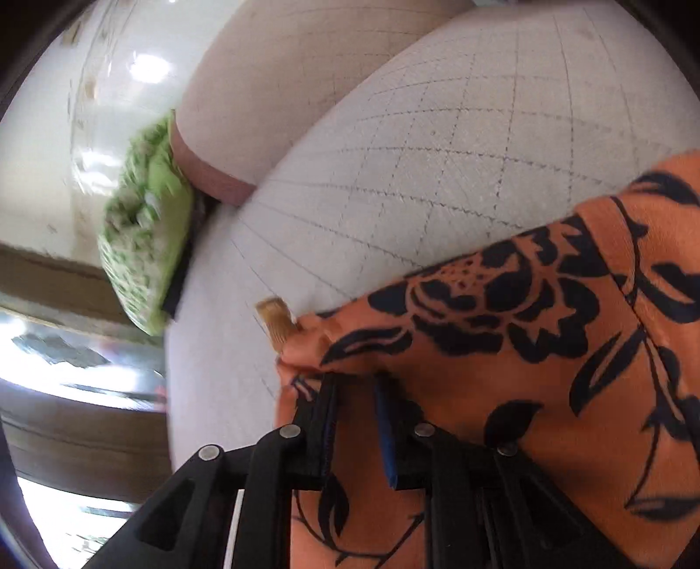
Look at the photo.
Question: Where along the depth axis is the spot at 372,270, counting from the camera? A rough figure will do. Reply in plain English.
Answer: I'd say 158 millimeters.

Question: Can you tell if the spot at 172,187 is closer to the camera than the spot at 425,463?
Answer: no

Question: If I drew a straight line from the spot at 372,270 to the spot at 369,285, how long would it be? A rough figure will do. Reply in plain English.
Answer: Roughly 9 millimeters.

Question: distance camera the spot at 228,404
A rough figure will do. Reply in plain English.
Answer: Looks like 275 millimeters.

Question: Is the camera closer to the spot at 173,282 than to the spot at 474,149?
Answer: no

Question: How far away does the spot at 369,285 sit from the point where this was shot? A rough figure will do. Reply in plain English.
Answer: It's roughly 156 millimeters from the lens.

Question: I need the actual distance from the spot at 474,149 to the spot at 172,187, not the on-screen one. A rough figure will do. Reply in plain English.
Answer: Roughly 458 millimeters.

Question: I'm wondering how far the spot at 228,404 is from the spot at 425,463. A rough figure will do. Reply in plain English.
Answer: Somewhere around 280 millimeters.

